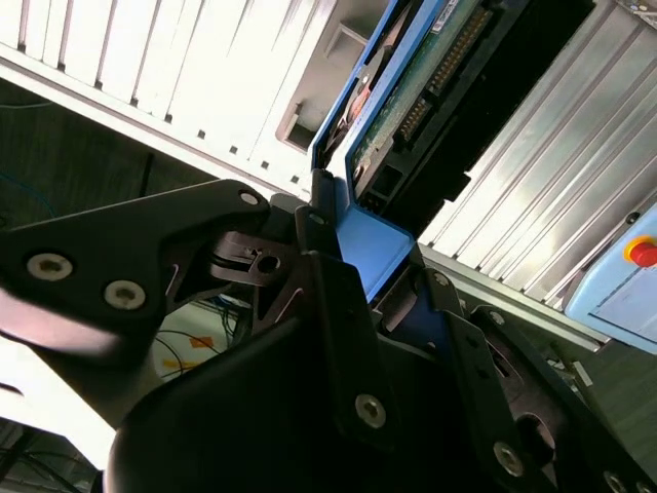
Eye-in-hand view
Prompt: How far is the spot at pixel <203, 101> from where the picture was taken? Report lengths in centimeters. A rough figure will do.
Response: Roughly 45 cm.

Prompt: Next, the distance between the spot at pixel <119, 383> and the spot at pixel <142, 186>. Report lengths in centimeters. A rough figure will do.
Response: Roughly 147 cm.

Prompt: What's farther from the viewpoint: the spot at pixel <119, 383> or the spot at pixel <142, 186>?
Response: The spot at pixel <142, 186>.

